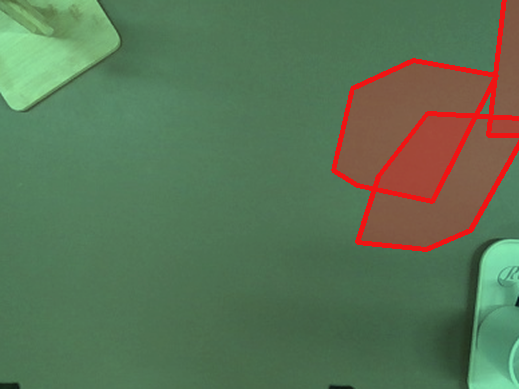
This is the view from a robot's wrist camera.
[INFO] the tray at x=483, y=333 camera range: 68 cm.
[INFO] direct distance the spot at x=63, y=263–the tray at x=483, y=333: 54 cm.
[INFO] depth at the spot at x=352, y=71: 66 cm.
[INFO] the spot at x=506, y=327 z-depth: 65 cm.
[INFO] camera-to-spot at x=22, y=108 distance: 62 cm.
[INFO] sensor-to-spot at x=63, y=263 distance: 64 cm.
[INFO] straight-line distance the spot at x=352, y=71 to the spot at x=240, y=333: 36 cm.
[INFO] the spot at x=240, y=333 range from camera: 66 cm.
